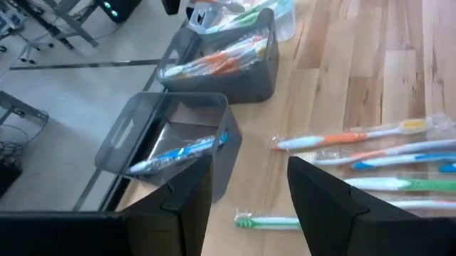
Q: How far is the fingertip position from the blue toothbrush near column 178, row 151? Reply in plain English.
A: Approximately 27.5 centimetres.
